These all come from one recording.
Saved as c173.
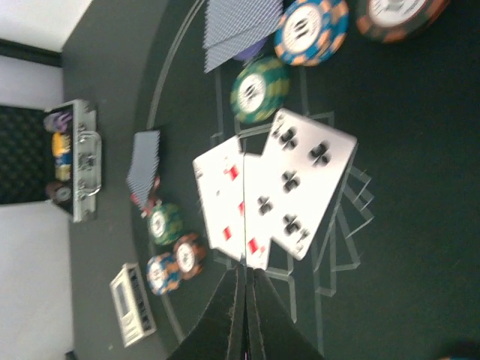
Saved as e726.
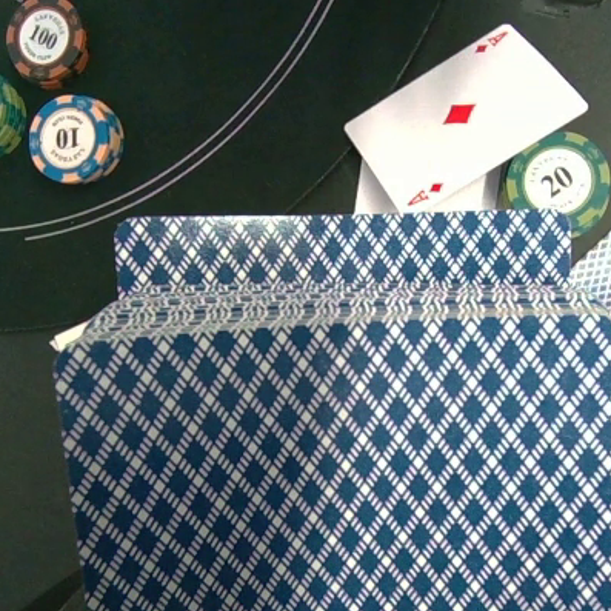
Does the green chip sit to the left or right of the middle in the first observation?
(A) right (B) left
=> (B)
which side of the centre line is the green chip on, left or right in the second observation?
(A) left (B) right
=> (B)
